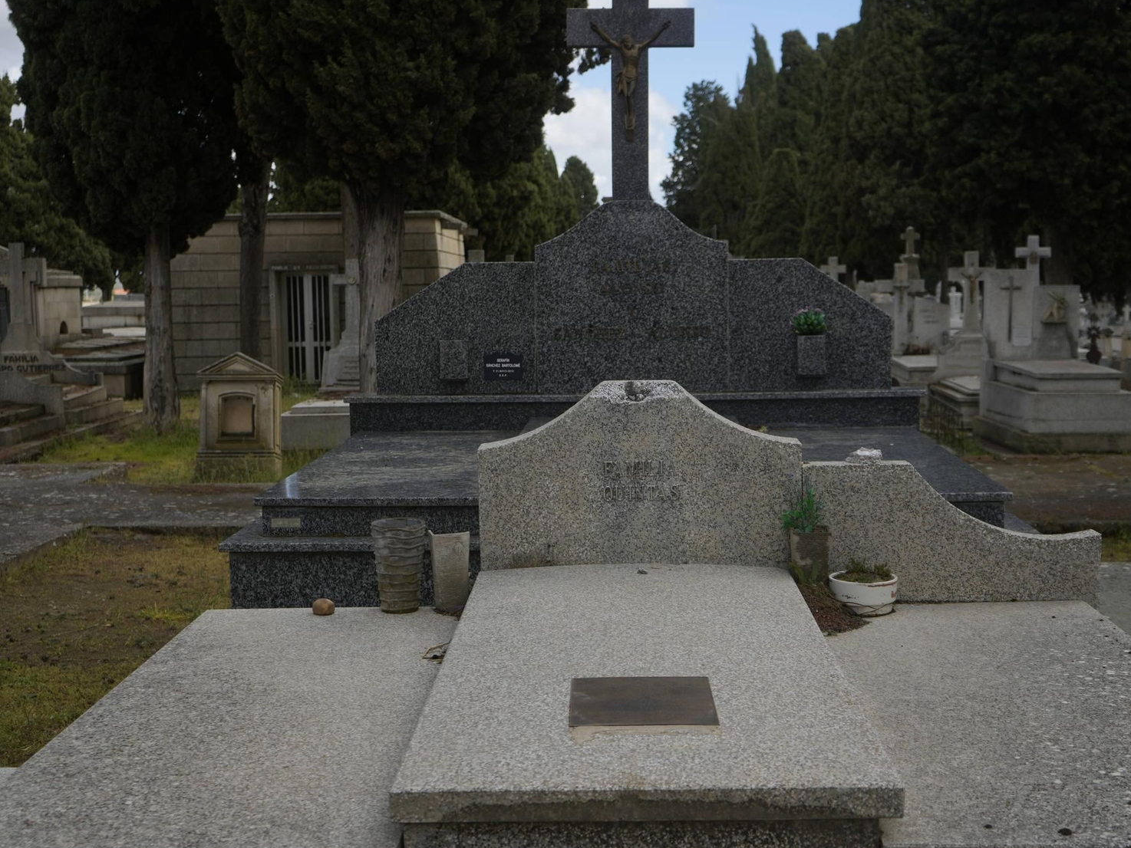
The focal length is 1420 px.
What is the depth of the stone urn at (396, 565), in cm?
530.5
